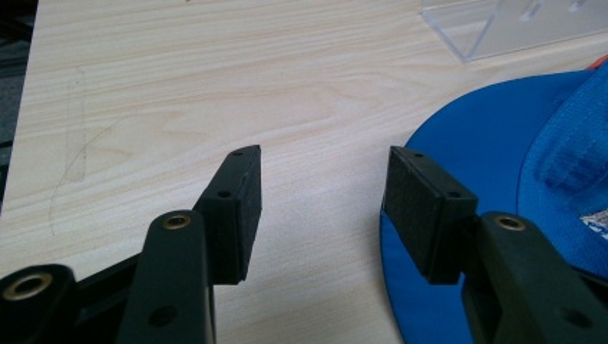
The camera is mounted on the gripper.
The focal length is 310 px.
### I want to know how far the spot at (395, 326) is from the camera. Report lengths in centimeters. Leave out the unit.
12.8

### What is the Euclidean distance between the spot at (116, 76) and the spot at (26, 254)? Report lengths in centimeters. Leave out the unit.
11.4

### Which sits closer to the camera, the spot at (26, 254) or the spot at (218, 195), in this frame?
spot at (218, 195)

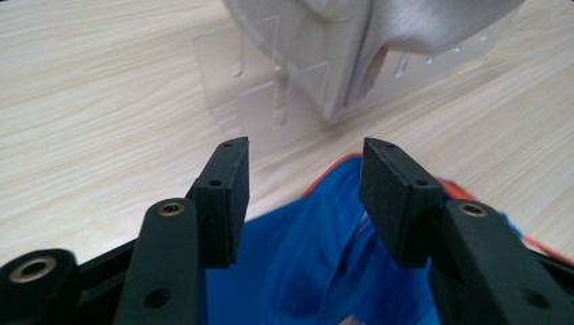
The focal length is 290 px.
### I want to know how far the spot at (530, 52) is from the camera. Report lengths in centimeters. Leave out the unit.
32.8

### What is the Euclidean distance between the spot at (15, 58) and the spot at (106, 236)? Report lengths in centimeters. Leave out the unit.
22.5

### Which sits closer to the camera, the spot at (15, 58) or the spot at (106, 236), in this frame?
spot at (106, 236)

